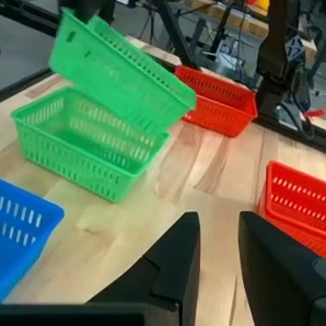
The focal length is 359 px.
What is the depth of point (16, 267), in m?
0.25
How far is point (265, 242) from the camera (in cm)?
8.3
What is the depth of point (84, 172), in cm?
38.7
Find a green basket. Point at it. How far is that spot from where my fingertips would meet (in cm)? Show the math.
Where the fingertips would meet: at (227, 234), depth ~ 10.9 cm
Green basket: at (119, 69), depth ~ 35.1 cm
Ahead = object depth - fingertip depth = 35.1 - 10.9 = 24.2 cm
Right of the fingertips ~ -8.2 cm
Down from the fingertips ~ -12.1 cm
Straight-line distance = sqrt(ahead**2 + right**2 + down**2) = sqrt(24.2**2 + (-8.2)**2 + (-12.1)**2) = 28.3 cm
